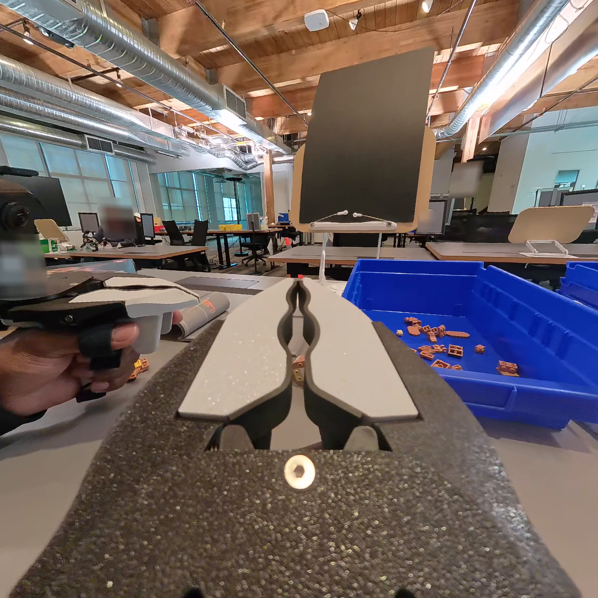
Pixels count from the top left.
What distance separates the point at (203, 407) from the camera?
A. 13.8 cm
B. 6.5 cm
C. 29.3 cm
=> B.
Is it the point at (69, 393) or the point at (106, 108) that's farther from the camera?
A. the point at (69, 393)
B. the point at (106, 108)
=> B.
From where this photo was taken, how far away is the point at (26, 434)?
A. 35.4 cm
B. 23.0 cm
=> B.
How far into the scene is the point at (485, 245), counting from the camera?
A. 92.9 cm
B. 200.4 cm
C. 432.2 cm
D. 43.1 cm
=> B.
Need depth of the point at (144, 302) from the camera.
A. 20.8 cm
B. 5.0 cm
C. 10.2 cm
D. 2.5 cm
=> A.
